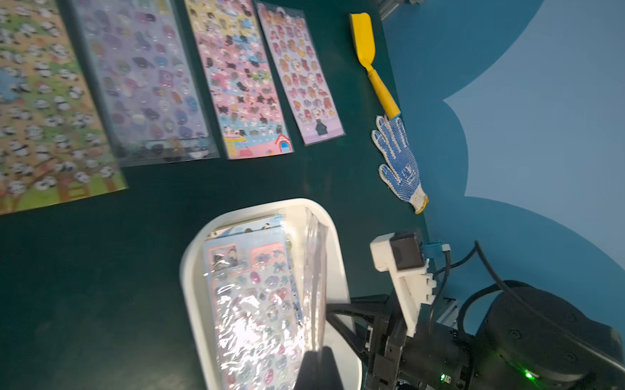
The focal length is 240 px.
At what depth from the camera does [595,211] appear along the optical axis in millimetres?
424

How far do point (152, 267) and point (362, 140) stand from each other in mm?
385

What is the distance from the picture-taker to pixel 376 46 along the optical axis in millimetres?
558

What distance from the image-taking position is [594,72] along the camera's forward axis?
411mm

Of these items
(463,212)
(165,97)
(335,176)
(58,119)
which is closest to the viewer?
(58,119)

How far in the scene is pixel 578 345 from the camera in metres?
0.145

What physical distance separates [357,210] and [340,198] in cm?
4.5

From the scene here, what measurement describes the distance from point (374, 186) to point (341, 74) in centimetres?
20.6

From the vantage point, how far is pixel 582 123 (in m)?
0.425

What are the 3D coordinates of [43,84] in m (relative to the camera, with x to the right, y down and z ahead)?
(-0.226, -0.087, 0.216)

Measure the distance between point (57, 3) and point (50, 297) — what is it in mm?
239

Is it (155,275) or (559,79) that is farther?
(559,79)

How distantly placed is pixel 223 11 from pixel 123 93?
17.0 cm

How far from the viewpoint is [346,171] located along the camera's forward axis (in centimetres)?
43.5

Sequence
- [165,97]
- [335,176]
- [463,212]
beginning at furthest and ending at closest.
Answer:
[463,212], [335,176], [165,97]

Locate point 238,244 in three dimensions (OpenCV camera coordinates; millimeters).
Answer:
(-79, 50, 259)

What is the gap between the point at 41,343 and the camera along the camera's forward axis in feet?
0.610

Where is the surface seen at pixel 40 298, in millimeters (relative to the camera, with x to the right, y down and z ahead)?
(-214, 76, 190)

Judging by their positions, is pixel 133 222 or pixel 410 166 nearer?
pixel 133 222

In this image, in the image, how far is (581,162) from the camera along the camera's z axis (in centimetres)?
43.0

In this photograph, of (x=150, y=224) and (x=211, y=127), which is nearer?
(x=150, y=224)

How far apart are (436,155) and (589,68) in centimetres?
26.4

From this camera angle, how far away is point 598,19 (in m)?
0.403
